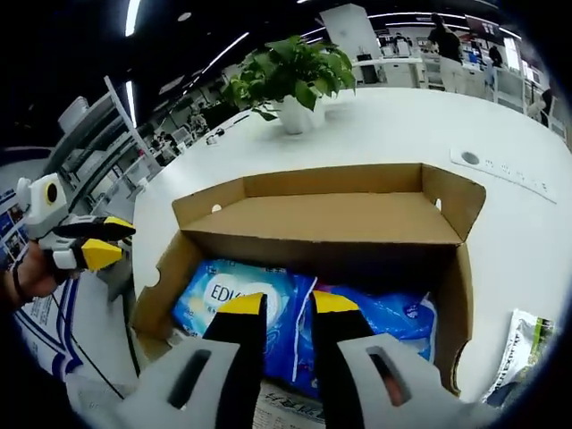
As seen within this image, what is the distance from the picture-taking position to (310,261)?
15.1cm

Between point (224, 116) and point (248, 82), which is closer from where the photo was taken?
point (248, 82)

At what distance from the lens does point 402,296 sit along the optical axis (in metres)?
0.119

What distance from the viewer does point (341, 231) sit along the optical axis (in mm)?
137

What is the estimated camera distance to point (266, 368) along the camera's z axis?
0.379 feet

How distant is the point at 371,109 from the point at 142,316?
72.1 centimetres

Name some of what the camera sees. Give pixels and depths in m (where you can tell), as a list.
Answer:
- potted green plant (295, 71): 0.362 m
- green-and-white packet (527, 344)
- brown cardboard shoe box (460, 295)

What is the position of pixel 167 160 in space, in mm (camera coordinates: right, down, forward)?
(-3380, -1443, 4430)

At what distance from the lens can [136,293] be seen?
0.994 ft

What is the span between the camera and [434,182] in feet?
0.507

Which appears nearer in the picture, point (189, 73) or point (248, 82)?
point (248, 82)

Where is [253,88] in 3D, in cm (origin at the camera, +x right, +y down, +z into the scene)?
(-8.4, -30.9, 39.4)

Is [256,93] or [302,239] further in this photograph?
[256,93]

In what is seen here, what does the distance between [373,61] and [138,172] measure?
3.788m

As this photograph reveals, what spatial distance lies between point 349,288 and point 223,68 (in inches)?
263.63

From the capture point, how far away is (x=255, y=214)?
0.222 metres

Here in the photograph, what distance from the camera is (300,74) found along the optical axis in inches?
14.59

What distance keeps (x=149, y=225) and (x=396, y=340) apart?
28.09 inches
